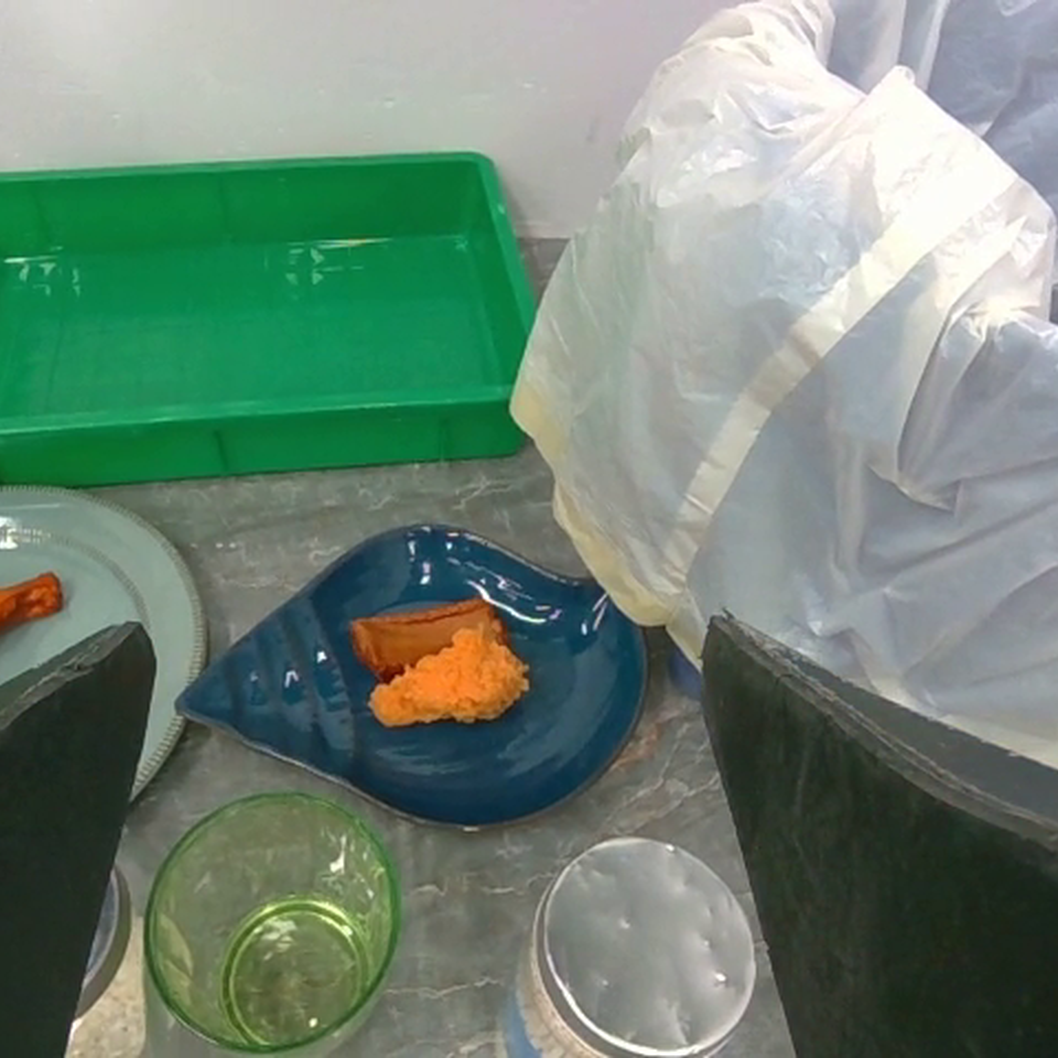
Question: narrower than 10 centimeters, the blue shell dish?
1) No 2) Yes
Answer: 1) No

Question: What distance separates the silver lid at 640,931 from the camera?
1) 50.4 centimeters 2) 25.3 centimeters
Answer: 2) 25.3 centimeters

